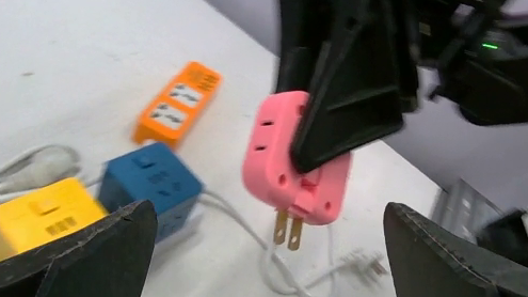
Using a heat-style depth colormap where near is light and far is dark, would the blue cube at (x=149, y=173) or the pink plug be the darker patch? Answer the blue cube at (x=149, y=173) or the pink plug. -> the blue cube
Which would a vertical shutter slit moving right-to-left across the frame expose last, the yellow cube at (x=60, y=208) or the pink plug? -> the yellow cube
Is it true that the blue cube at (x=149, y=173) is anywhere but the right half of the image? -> yes
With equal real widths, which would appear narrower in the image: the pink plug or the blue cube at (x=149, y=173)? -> the blue cube
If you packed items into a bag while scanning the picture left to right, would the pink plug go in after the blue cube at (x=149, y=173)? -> yes
